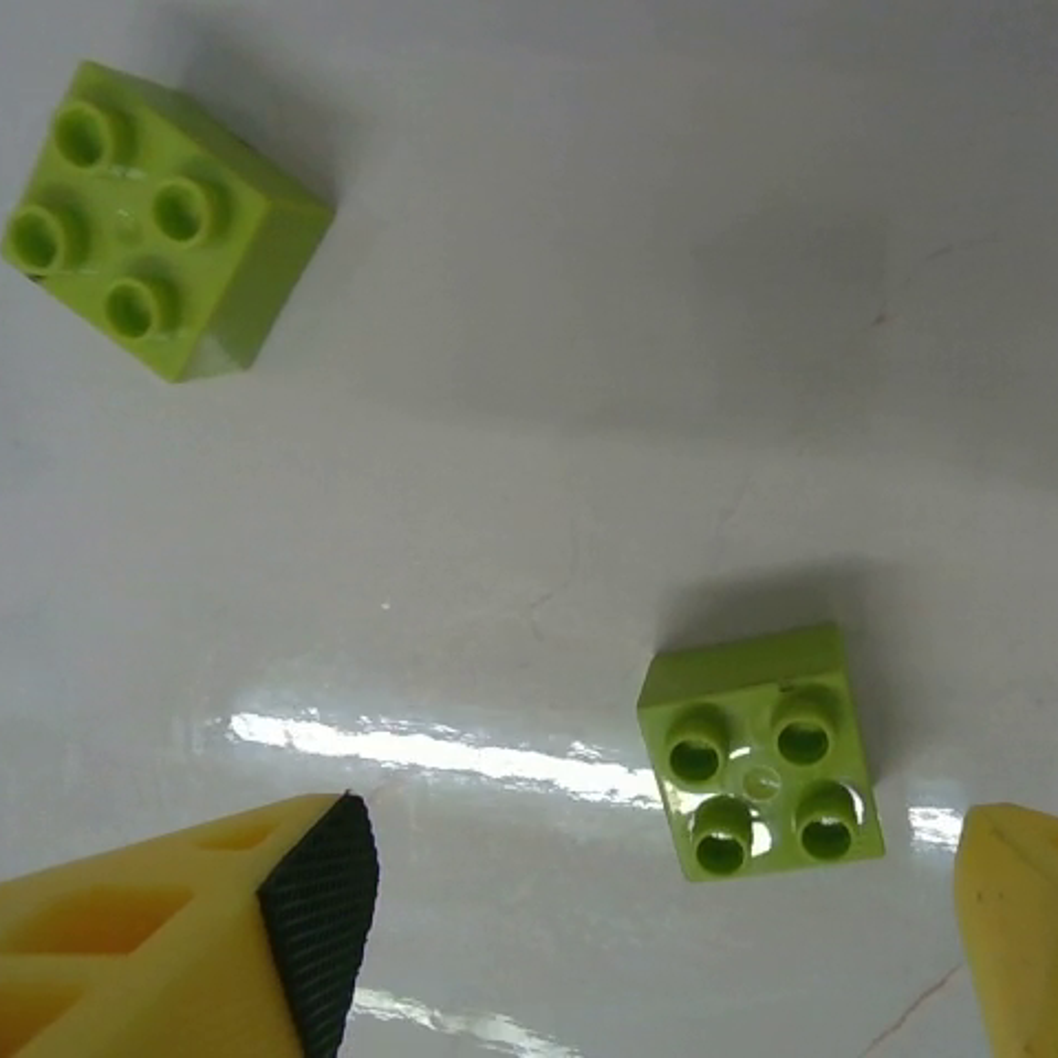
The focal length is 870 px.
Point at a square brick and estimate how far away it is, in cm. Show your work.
Location: (761, 754)
Edges: (734, 643), (779, 872)
Span in the image = sqrt((779 - 734)**2 + (872 - 643)**2) = 233 px
Actual span ~ 3.6 cm
Distance from the camera = focal length * actual span / span in the image = 870 * 3.6 / 233 = 13.4 cm
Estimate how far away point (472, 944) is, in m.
0.169
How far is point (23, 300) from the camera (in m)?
0.145
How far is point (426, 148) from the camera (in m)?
0.130
